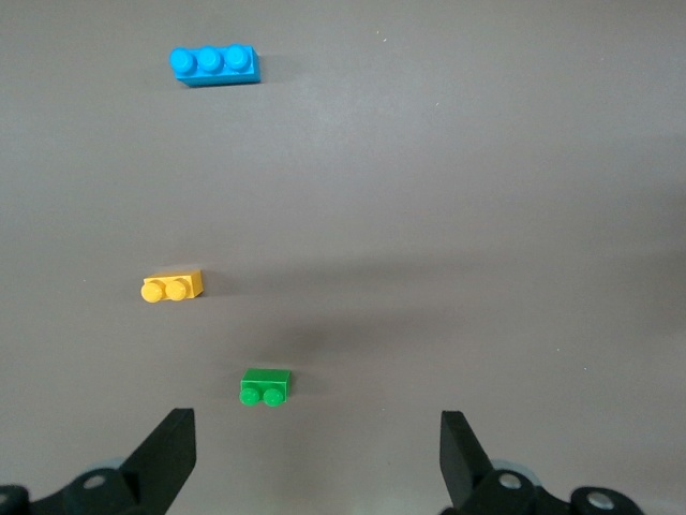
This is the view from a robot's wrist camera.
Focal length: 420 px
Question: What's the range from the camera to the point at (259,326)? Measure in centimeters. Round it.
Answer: 59 cm.

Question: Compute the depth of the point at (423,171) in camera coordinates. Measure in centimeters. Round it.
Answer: 55 cm.

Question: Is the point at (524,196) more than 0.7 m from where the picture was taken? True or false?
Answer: False.

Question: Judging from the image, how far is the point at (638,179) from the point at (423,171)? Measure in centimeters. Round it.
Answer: 29 cm.

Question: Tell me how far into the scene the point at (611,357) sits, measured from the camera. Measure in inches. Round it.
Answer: 24 in.

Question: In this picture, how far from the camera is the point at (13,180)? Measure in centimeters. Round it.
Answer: 54 cm.

